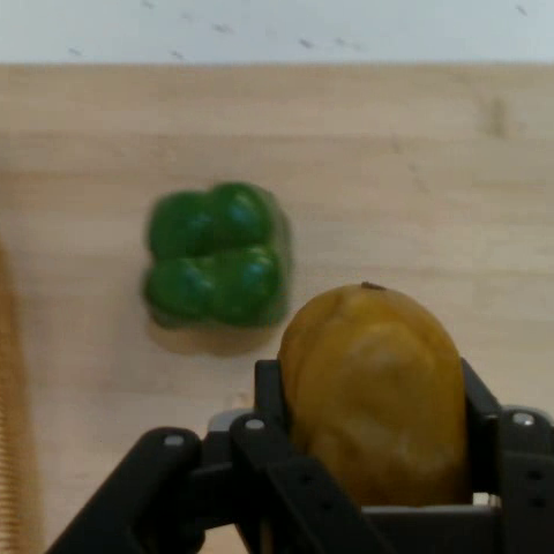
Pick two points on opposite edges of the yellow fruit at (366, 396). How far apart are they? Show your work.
Actual span ≈ 3.8 cm
Endpoints: (287, 403), (463, 388)
Apparent span = √((463 − 287)² + (403 − 388)²) = 177 px
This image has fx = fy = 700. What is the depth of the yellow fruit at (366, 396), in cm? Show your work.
Distance from the camera = focal length × actual span / apparent span = 700 × 3.8 / 177 = 15.0 cm
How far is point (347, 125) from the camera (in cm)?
38.3
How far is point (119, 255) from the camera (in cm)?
38.0
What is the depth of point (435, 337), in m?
0.156
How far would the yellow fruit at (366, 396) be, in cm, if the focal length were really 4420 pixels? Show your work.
Distance from the camera = focal length × actual span / apparent span = 4420 × 3.8 / 177 = 94.9 cm
